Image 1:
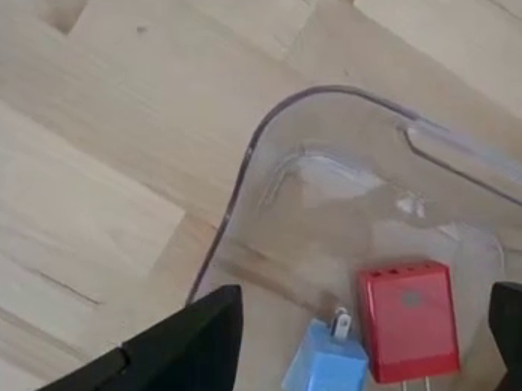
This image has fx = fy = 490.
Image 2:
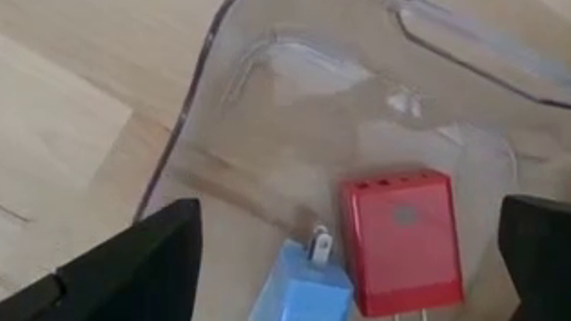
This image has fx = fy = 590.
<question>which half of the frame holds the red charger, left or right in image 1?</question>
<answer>Right.</answer>
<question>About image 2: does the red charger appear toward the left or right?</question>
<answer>Right.</answer>
